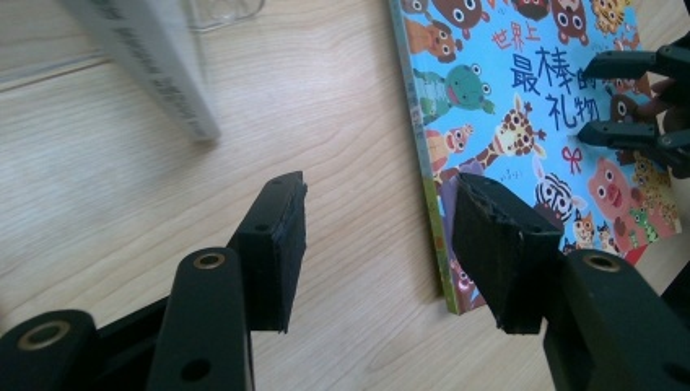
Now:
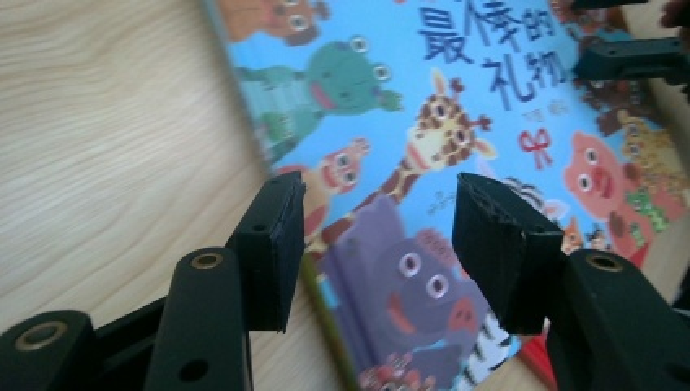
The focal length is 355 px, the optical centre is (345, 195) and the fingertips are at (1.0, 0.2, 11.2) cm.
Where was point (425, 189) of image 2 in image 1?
[501, 165]
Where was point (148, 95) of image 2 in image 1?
[354, 73]
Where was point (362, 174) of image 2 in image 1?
[467, 145]
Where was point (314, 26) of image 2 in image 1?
[454, 53]
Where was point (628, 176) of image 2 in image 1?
[634, 197]
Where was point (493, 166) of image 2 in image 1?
[543, 164]
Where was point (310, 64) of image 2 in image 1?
[448, 75]
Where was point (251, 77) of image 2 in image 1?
[418, 75]
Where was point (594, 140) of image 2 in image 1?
[613, 166]
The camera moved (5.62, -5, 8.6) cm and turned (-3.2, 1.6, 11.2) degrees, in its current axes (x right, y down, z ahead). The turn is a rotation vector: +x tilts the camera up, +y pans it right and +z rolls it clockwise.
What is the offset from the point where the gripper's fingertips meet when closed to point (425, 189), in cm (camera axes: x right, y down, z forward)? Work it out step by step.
Same point in image 1: (501, 165)
Lens distortion: small
Corrected for the turn = (501, 165) rotated by (3.2, -1.6, -11.2) degrees = (480, 117)
Disparity in y = 117 - 189 = -72 px
Pixels from centre = 117 - 195 = -78 px
Depth = (focal length * move down - pixels from centre * move ahead) / disparity = (355 * (-5) - (-78) * 8.6) / (-72) = (-1775 - (-670.8)) / (-72) = -1104.2 / (-72) = 15.3 cm
Right of the camera = (x - centre x) * depth / focal length = (425 - 345) * 15.3 / 355 = 3.4 cm
Down from the camera = (y - centre y) * depth / focal length = (189 - 195) * 15.3 / 355 = -0.3 cm
Offset = (right, down, depth) - fingertips = (3.4, -0.3, 15.3) - (1.0, 0.2, 11.2) = (2.4, -0.5, 4.1) cm
Between the fingers? no
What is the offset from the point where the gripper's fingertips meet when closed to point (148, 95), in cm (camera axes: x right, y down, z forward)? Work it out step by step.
Same point in image 1: (354, 73)
Lens distortion: small
Corrected for the turn = (354, 73) rotated by (3.2, -1.6, -11.2) degrees = (318, 52)
Disparity in x = 318 - 148 = 170 px
Pixels from centre = 318 - 345 = -27 px
Depth = (focal length * move right - pixels from centre * move ahead) / disparity = (355 * 5.62 - (-27) * 8.6) / 170 = (1995.1 - (-232.2)) / 170 = 2227.3 / 170 = 13.1 cm
Right of the camera = (x - centre x) * depth / focal length = (148 - 345) * 13.1 / 355 = -7.3 cm
Down from the camera = (y - centre y) * depth / focal length = (95 - 195) * 13.1 / 355 = -3.7 cm
Offset = (right, down, depth) - fingertips = (-7.3, -3.7, 13.1) - (1.0, 0.2, 11.2) = (-8.3, -3.9, 1.9) cm
Between the fingers? no
